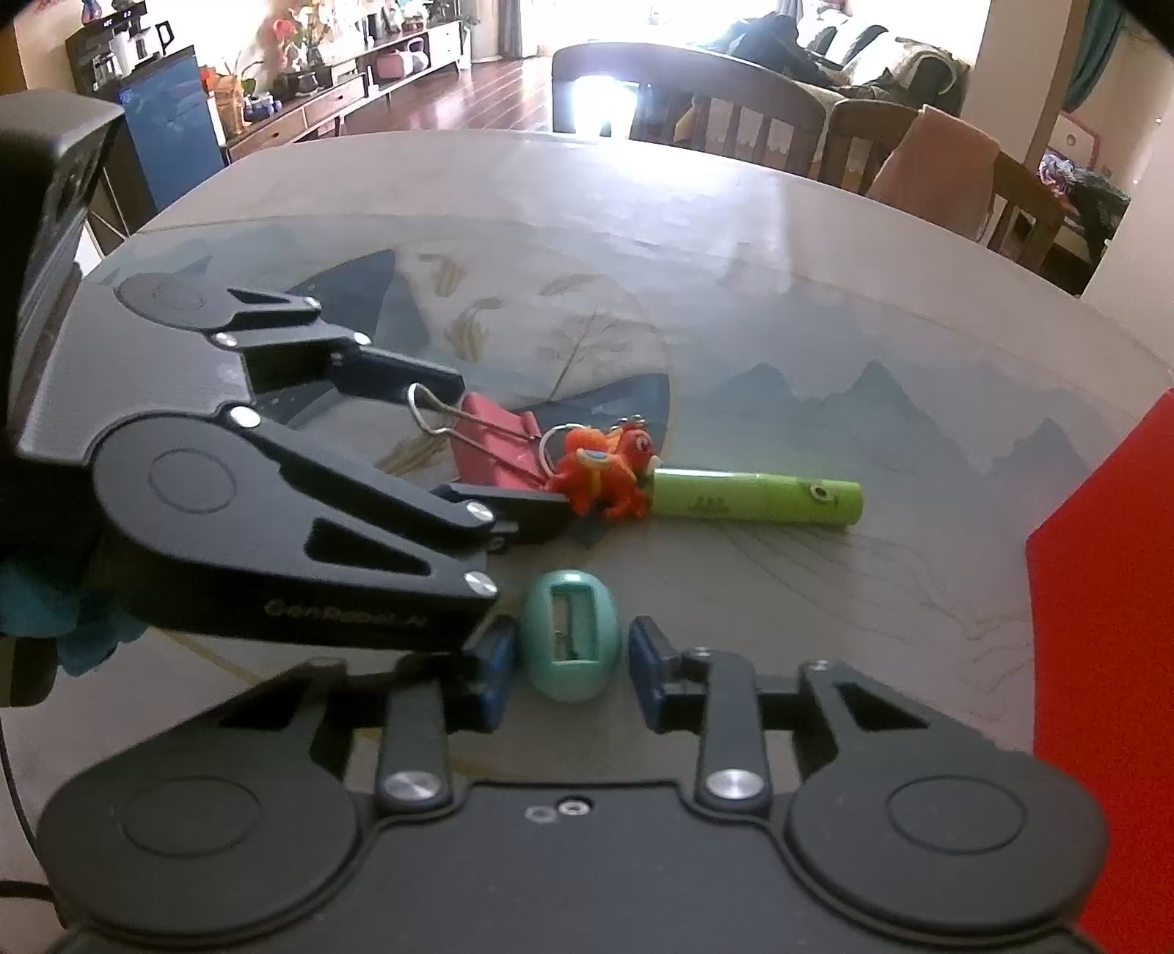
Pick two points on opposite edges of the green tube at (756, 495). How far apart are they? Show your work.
True size ≈ 1.7 cm
Opposite edges: (755, 520), (758, 473)
Size in the image = √((758 - 755)² + (520 - 473)²) = 47 px
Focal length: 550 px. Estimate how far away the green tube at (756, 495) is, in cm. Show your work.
Depth = focal length · true size / size in the image = 550 · 1.7 / 47 = 19.9 cm
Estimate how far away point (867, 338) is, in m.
0.26
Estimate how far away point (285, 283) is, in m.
0.28
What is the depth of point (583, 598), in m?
0.14
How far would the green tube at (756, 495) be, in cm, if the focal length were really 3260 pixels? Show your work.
Depth = focal length · true size / size in the image = 3260 · 1.7 / 47 = 117.9 cm
